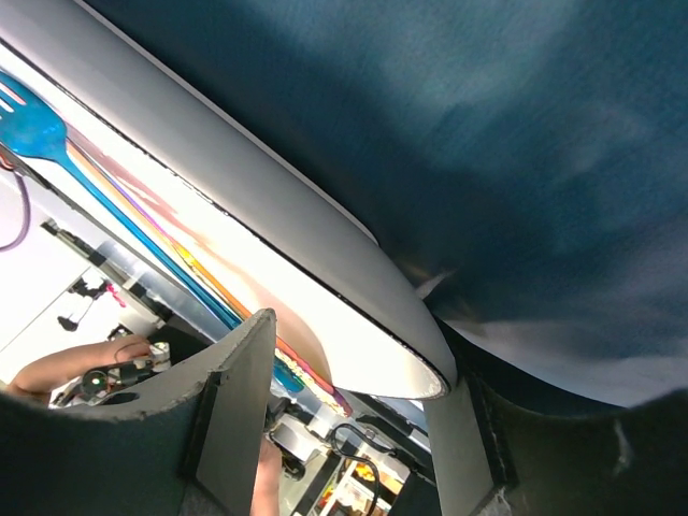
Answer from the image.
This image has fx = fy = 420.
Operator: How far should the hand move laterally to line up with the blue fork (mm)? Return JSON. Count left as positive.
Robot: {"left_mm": 132}
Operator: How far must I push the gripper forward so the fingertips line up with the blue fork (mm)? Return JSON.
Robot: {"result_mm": 77}
